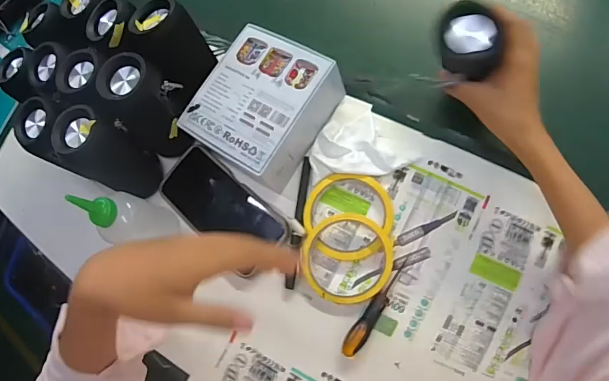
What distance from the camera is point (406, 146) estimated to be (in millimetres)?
473

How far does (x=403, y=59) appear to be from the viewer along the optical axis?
0.515 m

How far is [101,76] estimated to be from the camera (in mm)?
406

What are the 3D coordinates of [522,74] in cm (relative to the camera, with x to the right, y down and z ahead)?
(19.4, -10.2, 35.0)

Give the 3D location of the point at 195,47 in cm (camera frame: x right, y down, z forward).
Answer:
(-12.2, -15.6, 46.1)

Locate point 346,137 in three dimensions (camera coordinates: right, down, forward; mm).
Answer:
(47, -59, 484)

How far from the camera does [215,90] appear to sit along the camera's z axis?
465 millimetres

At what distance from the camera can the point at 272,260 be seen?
293mm

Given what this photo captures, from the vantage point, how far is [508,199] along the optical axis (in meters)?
0.437

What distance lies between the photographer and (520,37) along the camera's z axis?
346mm

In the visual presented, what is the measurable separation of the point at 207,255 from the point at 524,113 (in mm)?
286

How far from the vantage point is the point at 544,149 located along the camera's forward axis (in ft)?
1.116

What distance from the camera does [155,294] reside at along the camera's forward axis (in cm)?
26.0
